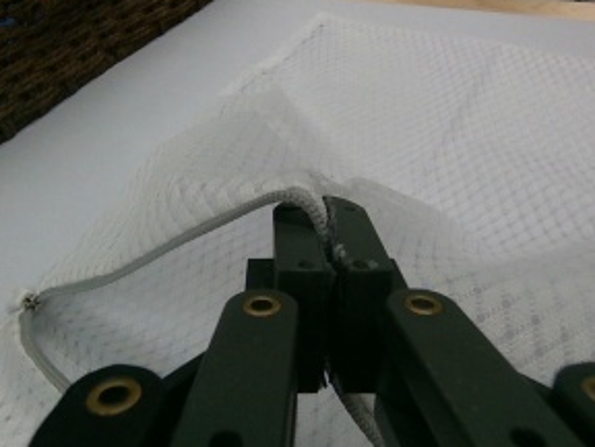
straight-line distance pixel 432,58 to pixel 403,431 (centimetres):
27.6
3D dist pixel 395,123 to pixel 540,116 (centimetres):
7.7
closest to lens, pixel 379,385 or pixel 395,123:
pixel 379,385
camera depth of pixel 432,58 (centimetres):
29.6
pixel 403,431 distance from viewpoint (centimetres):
6.9
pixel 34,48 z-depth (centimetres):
27.5
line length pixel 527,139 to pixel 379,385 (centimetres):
19.8
